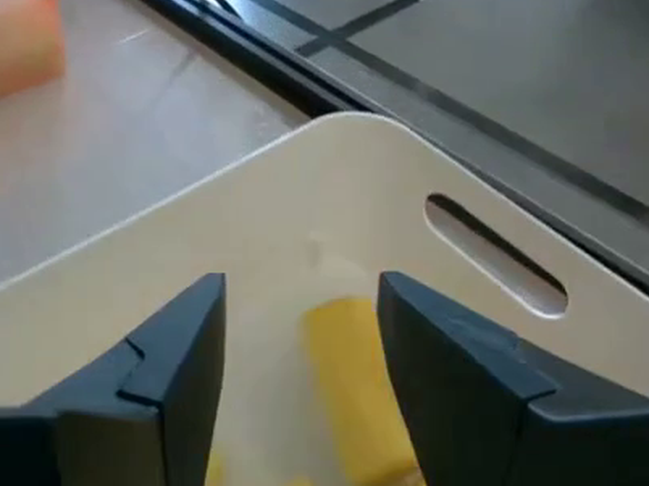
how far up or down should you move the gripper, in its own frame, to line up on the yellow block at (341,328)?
I'd say 4.9 cm down.

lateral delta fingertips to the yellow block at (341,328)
From here, 1.6 cm right.

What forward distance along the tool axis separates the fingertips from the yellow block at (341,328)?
Still 6.4 cm.

